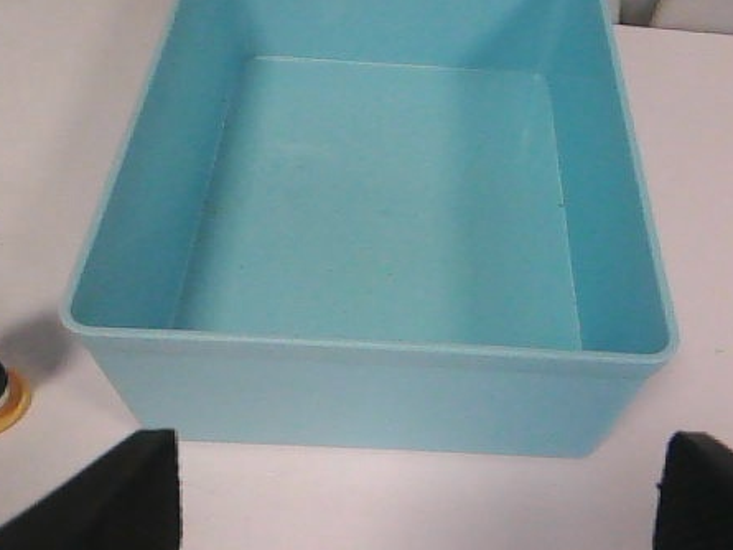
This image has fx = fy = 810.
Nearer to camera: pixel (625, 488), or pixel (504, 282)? pixel (625, 488)
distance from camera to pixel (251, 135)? about 21 inches
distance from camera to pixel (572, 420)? about 14 inches
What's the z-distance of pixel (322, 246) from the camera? about 18 inches
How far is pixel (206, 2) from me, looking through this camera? about 19 inches
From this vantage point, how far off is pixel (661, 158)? about 20 inches
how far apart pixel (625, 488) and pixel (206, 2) about 14 inches
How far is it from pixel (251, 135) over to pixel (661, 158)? about 10 inches
